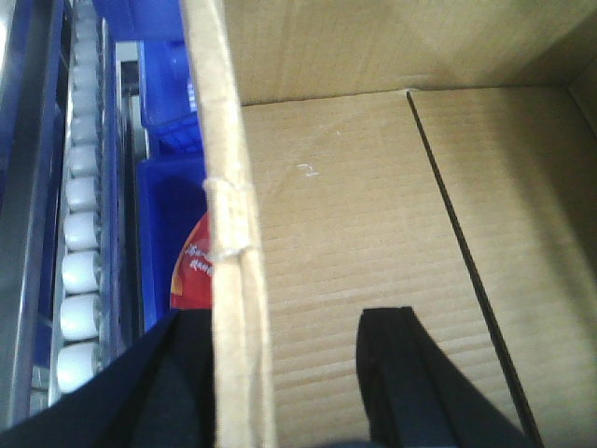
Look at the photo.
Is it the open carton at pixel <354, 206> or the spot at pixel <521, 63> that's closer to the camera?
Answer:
the open carton at pixel <354, 206>
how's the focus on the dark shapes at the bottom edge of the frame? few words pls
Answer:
Blurry, out of focus
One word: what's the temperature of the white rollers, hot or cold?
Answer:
Unknown
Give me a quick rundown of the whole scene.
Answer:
The view looks down into an open cardboard box with a dark seam across its bottom and nothing visible inside. To the left, past the box wall, there's a row of white rollers on a metal rail, plus something blue and a bit of red. Two dark, blurry gripper tips poke in from the bottom edge.
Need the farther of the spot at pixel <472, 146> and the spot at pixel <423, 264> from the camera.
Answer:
the spot at pixel <472, 146>
